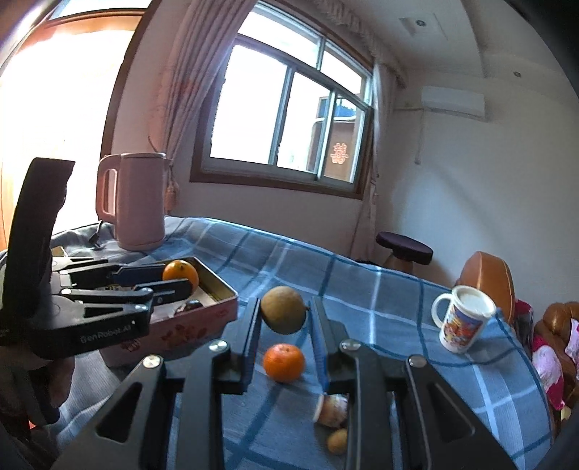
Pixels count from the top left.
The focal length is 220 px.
What's the camera depth reading for the brown-yellow round fruit @ x=283, y=309? Answer: 107 mm or so.
In this image, which is closer: the surface at x=174, y=77 or the surface at x=245, y=194? Answer: The surface at x=174, y=77, I think.
Give me the depth of the surface at x=268, y=102. Answer: The surface at x=268, y=102 sits about 1385 mm away.
how far apart the brown-yellow round fruit @ x=283, y=309 and the surface at x=174, y=77 Answer: My estimate is 1236 mm.
the surface at x=453, y=252 further than 900 mm from cam Answer: yes
